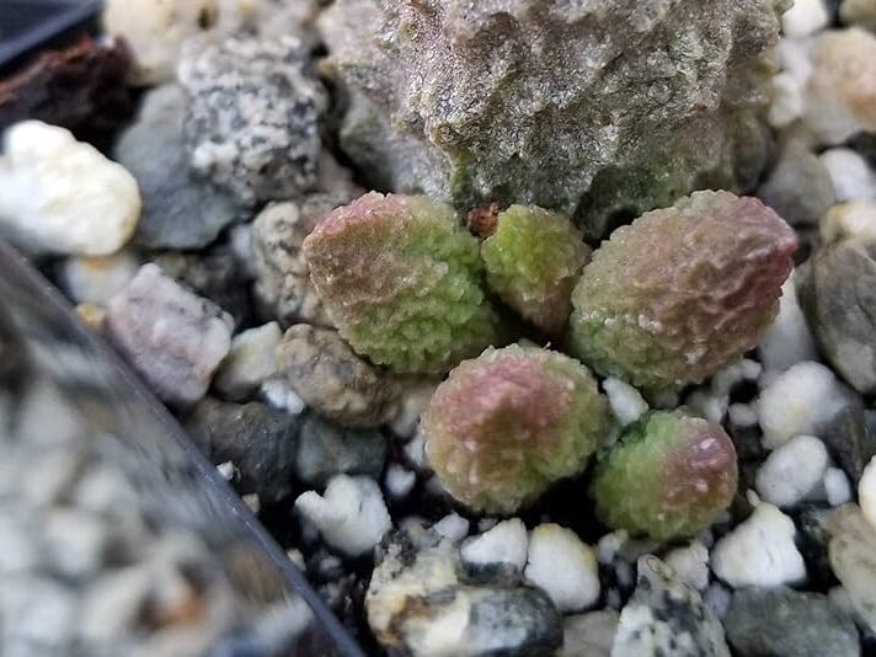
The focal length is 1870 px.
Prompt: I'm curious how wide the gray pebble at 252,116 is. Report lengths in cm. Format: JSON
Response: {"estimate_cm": 1.0}

